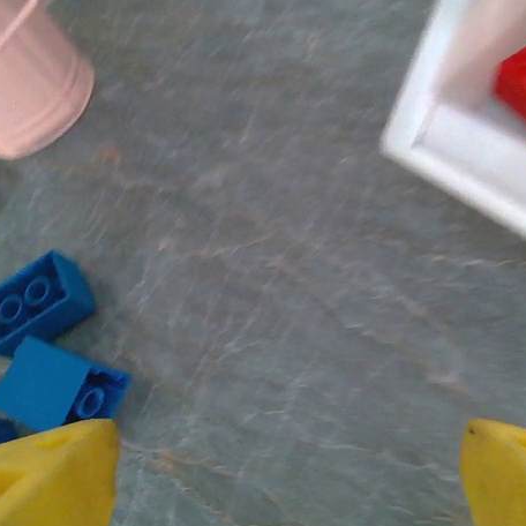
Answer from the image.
In the camera image, if the gripper moves a little to the left, is it moving toward or away from the blue lego at column 46, row 298? -> Toward
Rotating the image by a half turn, which half holds the blue lego at column 46, row 298, right or left? -> Right
